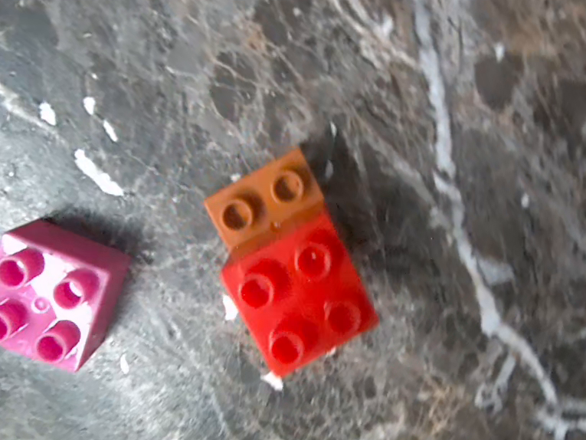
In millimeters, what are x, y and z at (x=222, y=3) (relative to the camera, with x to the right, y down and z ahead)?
(-21, -62, 159)

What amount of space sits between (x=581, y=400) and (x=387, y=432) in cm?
7.1

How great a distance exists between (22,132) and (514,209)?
0.160m

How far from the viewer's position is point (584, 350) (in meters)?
0.177

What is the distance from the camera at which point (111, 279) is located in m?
0.160

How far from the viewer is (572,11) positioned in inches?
6.11

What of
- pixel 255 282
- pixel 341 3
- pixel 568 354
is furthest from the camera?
pixel 568 354

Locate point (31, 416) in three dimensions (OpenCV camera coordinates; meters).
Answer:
(-0.089, 0.063, 0.187)

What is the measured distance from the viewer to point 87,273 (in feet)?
0.515

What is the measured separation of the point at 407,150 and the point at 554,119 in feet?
0.162

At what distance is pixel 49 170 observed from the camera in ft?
0.560

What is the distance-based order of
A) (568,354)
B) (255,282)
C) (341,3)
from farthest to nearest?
1. (568,354)
2. (341,3)
3. (255,282)

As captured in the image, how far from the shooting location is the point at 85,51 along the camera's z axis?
0.163 metres

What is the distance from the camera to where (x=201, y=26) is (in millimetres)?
160

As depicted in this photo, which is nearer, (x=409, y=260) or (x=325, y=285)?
(x=325, y=285)

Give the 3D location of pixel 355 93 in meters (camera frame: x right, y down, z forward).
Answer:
(0.021, -0.038, 0.163)

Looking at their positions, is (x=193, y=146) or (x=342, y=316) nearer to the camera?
(x=342, y=316)

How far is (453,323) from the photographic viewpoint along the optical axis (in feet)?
0.580

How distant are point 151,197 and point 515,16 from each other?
0.128 meters

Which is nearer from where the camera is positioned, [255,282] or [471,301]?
[255,282]

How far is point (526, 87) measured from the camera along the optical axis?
0.160 metres

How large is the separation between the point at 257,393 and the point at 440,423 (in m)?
0.066

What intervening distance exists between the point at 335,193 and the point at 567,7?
0.303ft
